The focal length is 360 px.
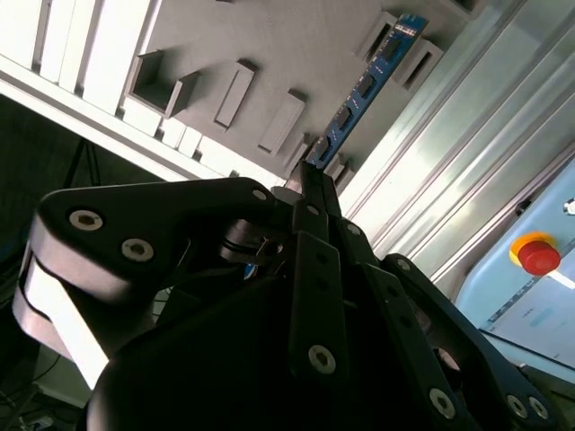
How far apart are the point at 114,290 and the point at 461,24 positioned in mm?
294

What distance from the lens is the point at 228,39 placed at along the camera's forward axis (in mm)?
280

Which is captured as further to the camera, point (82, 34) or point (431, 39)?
point (82, 34)

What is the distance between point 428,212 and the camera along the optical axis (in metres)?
0.34

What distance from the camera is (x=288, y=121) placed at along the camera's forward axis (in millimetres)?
297

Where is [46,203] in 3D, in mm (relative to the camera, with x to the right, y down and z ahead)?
(-49, -2, 72)

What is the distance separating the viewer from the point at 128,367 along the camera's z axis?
2.16 inches

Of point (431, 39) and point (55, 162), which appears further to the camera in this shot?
point (55, 162)

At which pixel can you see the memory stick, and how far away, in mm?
(365, 84), 163 mm

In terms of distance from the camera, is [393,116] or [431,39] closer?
[431,39]

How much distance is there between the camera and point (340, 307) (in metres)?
0.08

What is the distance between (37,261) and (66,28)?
306 millimetres

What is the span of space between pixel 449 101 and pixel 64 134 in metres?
1.32

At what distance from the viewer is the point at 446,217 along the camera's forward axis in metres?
0.34

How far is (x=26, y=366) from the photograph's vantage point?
5.943 ft

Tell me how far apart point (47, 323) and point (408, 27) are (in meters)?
0.17

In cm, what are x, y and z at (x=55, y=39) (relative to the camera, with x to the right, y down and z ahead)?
(-19.7, -14.8, 30.0)

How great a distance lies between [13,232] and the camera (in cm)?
149.3
